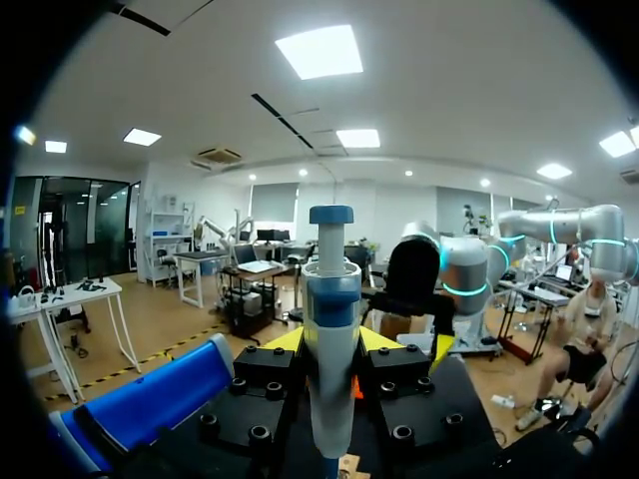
Euclidean the surface at <202, 95>–the surface at <165, 214> (meters) ... 2.9
the surface at <396, 322> distance to camera (meters) ... 2.2
the surface at <245, 320> depth (meters) ... 2.3
straight-line distance the surface at <506, 307> to the surface at <245, 320> (meters) ... 3.2
more distant of the surface at <202, 95> / the surface at <478, 135> ... surface at <478, 135>
the surface at <218, 305> depth estimate (meters) ... 2.6
